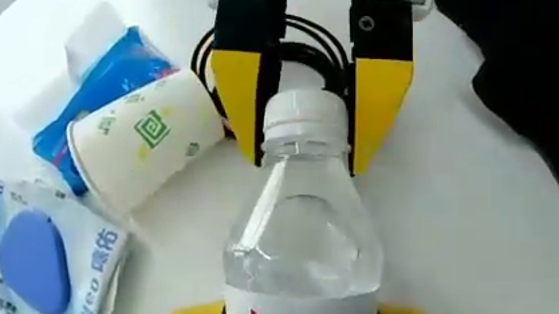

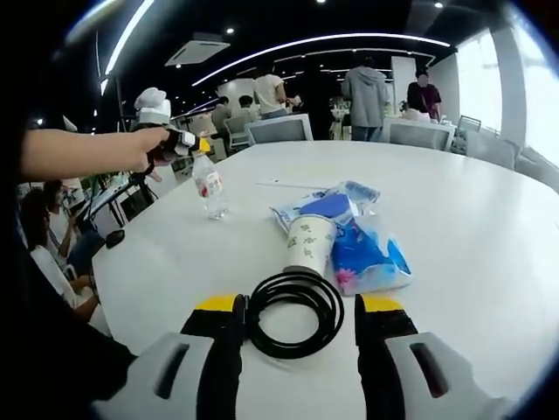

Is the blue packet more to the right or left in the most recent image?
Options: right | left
right
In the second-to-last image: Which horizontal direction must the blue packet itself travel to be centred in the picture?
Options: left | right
right
